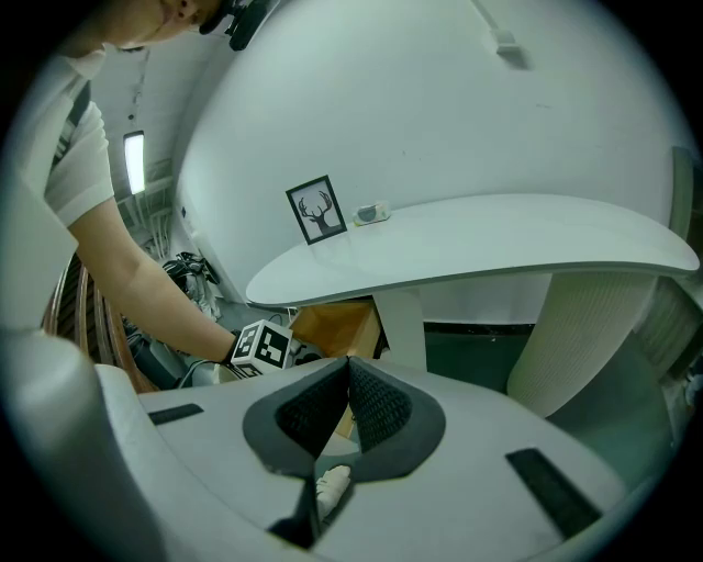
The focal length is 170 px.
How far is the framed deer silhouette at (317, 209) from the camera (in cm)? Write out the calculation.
Actual span ≈ 14.8 cm
Opposite edges: (297, 218), (337, 202)
Span in pixels = sqrt((337 - 297)^2 + (218 - 202)^2) = 43 px
Depth = focal length * actual span / span in pixels = 170 * 14.8 / 43 = 58.5 cm
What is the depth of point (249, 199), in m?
1.067
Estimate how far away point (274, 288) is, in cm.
33.7
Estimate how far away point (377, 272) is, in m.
0.242
